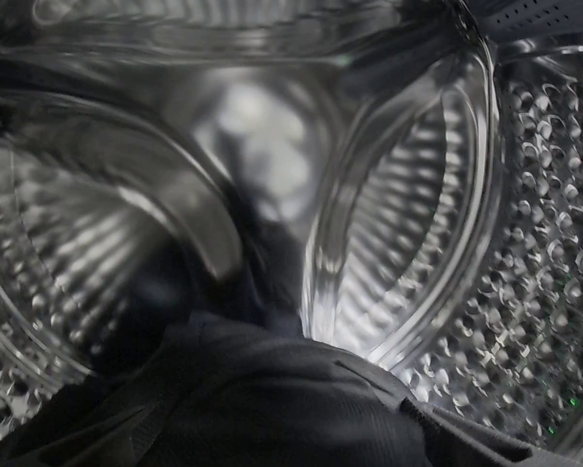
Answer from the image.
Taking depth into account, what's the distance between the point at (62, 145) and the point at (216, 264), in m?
0.130 m
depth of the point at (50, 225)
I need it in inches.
5.3 in
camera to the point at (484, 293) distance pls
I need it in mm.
222 mm
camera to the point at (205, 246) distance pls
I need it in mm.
156 mm
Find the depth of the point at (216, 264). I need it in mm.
156 mm
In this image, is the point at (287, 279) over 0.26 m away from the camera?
no
